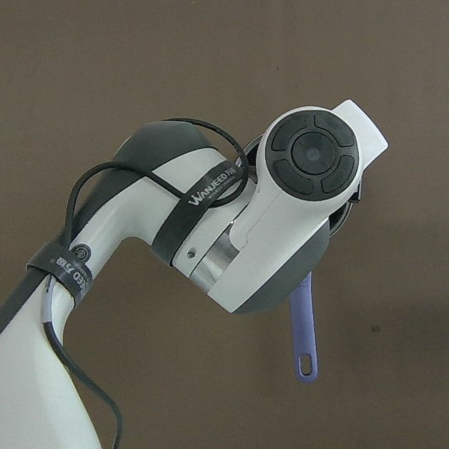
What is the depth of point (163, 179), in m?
0.434
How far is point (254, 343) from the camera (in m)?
0.849
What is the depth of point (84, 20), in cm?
90.8
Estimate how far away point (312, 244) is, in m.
0.447
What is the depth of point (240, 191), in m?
0.446
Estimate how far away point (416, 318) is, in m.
0.853
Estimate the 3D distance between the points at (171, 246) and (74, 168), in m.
0.501
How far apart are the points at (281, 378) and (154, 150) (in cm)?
52.8
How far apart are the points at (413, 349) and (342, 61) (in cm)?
46.2
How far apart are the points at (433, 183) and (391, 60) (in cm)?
20.9
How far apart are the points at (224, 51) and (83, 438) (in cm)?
66.5
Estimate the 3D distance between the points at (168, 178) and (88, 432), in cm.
18.2
